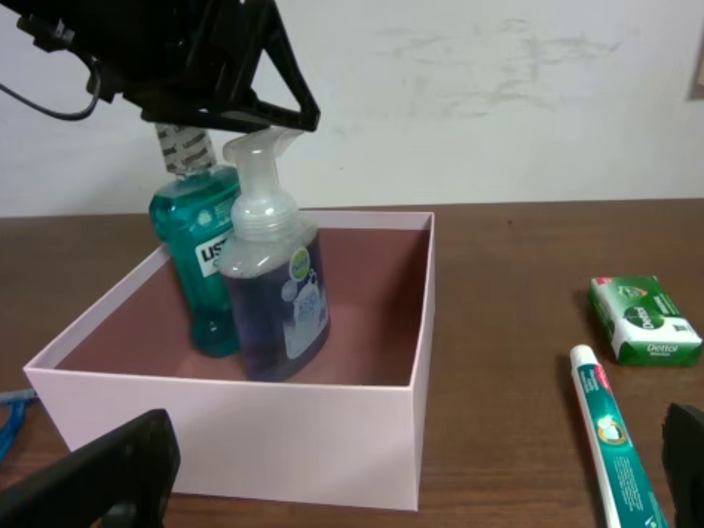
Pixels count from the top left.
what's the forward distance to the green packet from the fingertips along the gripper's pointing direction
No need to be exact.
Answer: 0.22 m
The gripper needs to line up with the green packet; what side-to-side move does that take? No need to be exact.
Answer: right by 0.17 m
